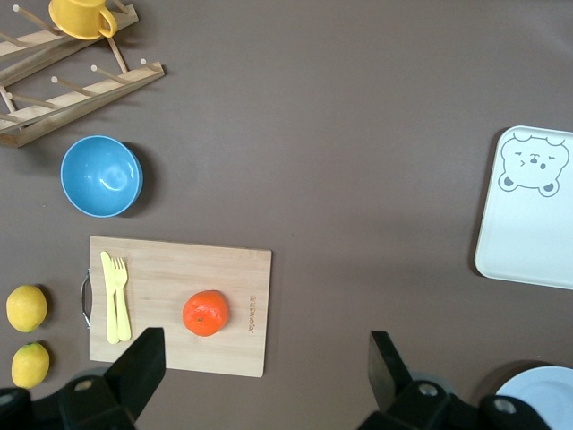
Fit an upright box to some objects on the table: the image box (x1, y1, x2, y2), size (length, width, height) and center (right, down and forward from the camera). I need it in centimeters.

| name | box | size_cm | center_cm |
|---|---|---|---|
| blue bowl | [61, 135, 142, 218] | [12.9, 12.7, 5.0] | [-31.4, -6.5, 60.2] |

